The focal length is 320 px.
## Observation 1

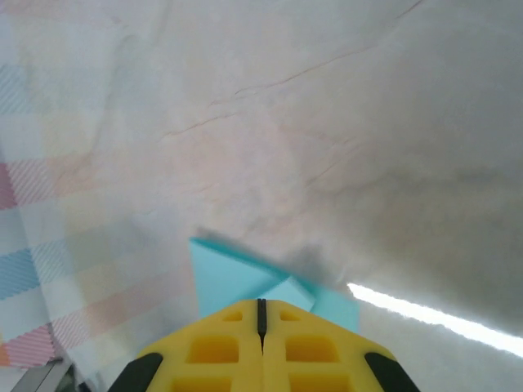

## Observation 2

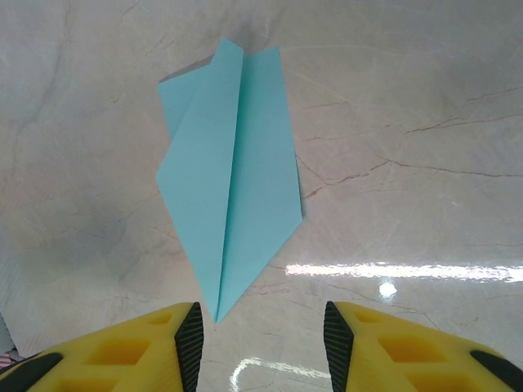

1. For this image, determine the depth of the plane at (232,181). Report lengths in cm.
21.6 cm
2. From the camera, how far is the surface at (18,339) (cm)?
57.4 cm
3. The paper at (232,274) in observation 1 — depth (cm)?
15.7 cm
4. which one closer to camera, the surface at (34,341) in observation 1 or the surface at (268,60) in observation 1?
The surface at (268,60) in observation 1
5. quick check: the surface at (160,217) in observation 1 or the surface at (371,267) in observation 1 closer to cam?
The surface at (371,267) in observation 1
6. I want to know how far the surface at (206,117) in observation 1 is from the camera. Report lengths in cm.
14.6 cm
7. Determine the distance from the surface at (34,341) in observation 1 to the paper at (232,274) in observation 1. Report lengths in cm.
73.8 cm
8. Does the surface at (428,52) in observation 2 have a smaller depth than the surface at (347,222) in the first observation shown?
No
